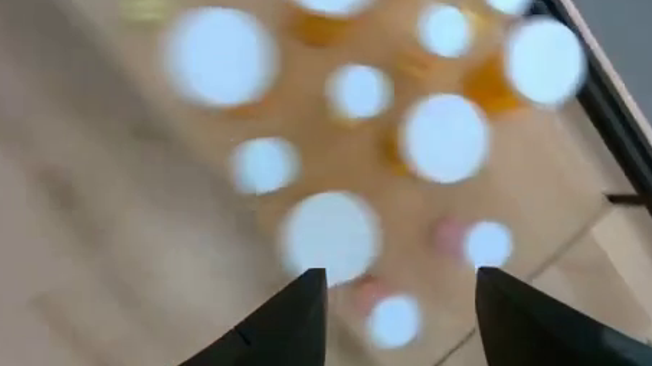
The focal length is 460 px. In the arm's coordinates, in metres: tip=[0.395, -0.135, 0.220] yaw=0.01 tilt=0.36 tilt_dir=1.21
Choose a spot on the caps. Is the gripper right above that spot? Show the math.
Caps: at (330, 234)
Spot straight below the gripper: (362, 248)
Offset right in the picture ≈ -0.015 m
Offset up in the picture ≈ 0.006 m
Picture right, in the arm's axes = (cos(yaw), sin(yaw)) = (cos(0.01), sin(0.01)) = (1.000, 0.010)
Picture up, in the arm's axes = (-sin(yaw), cos(yaw)) = (-0.010, 1.000)
Move = offset right * picture right + offset up * picture up = -0.015 * (1.000, 0.010) + 0.006 * (-0.010, 1.000) = (-0.015, 0.006) m
Goal = tip + move = (0.395, -0.135) + (-0.015, 0.006) = (0.380, -0.129) m
Length of the move = sqrt((-0.015)^2 + 0.006^2) = 0.016 m
Lined up (within 0.02 m)? 0.016 < 0.02, so yes
